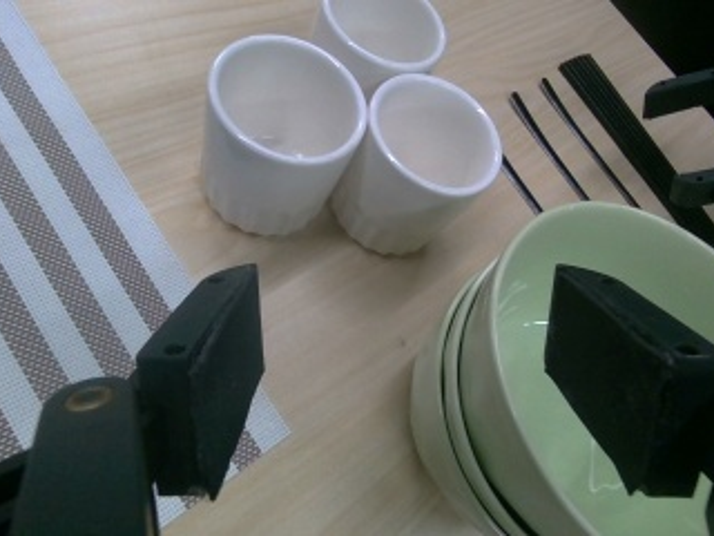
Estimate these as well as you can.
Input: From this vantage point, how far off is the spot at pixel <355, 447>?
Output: Approximately 21 cm.
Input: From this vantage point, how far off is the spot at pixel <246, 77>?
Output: Approximately 20 cm.
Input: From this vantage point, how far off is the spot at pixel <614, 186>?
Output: Approximately 35 cm.
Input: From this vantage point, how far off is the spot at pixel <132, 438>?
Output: Approximately 6 cm.
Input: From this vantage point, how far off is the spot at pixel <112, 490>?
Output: Approximately 5 cm.
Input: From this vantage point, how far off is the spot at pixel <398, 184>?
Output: Approximately 20 cm.
